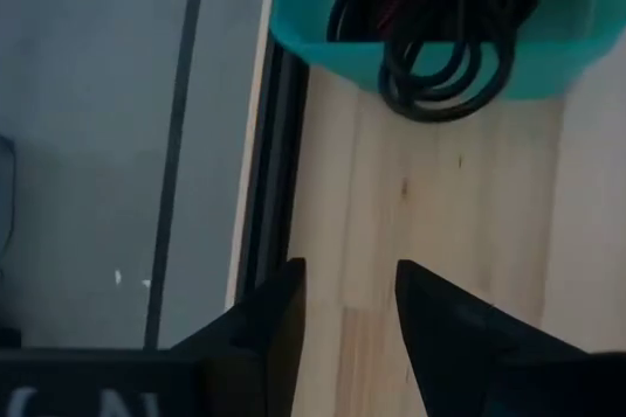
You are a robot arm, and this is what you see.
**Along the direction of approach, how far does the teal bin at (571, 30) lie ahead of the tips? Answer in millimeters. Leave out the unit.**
75

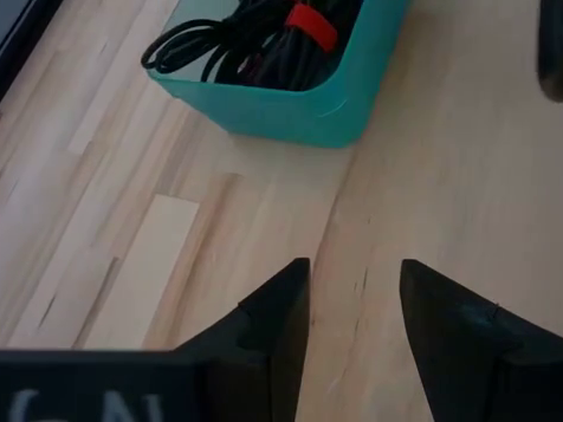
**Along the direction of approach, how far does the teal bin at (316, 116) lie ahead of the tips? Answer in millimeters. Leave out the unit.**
108

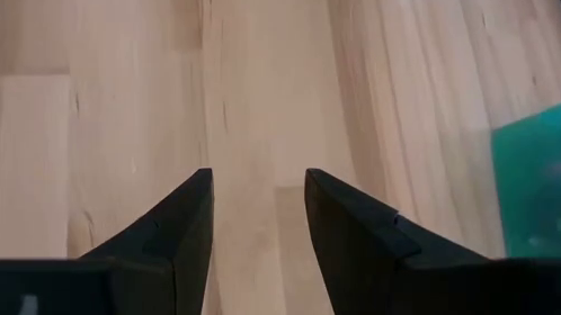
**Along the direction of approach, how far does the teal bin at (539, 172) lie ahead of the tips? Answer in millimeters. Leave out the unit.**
157

